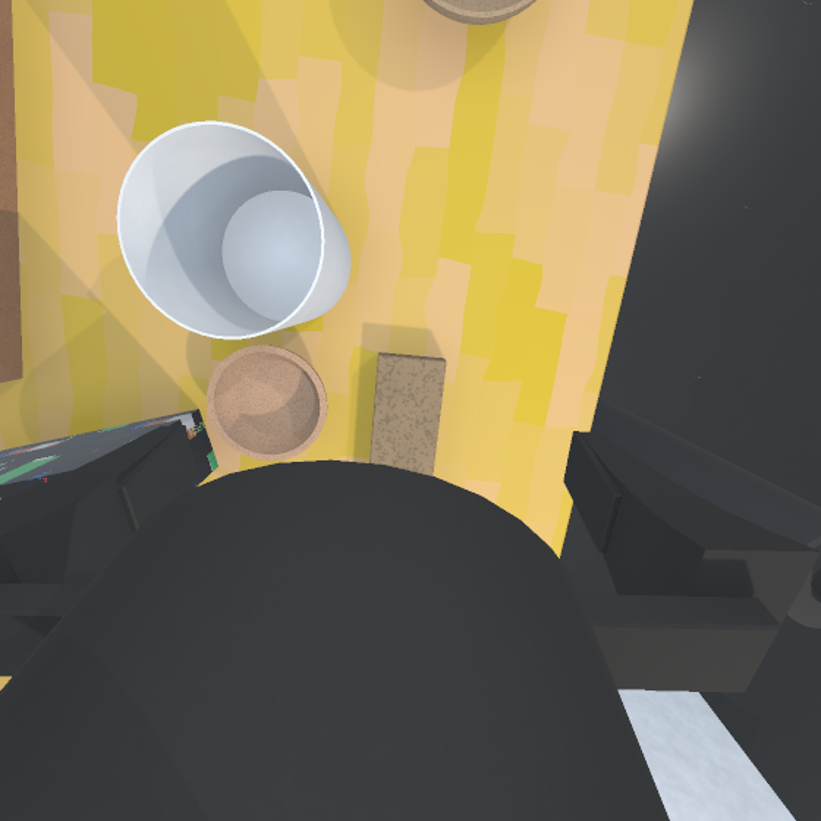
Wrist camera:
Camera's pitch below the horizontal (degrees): 76 degrees
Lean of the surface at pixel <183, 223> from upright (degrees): 0 degrees
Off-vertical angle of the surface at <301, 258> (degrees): 90 degrees
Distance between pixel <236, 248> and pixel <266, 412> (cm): 11.1 cm
